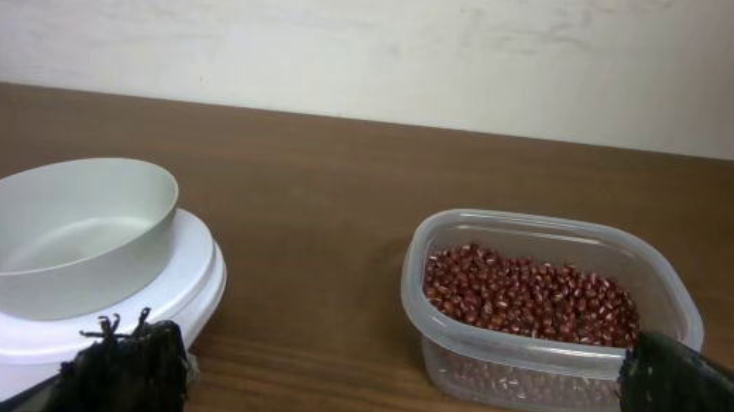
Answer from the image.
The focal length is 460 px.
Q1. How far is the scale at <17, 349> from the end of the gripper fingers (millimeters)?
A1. 257 mm

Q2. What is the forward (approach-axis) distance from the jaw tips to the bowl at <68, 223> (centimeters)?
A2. 19.7 cm

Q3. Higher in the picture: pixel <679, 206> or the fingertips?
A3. pixel <679, 206>

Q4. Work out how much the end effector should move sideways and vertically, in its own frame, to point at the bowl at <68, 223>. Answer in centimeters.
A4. left by 23.6 cm / down by 8.4 cm

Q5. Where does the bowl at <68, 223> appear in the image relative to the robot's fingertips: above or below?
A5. above

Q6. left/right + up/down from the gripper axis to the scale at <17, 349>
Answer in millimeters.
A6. left by 207 mm / down by 108 mm

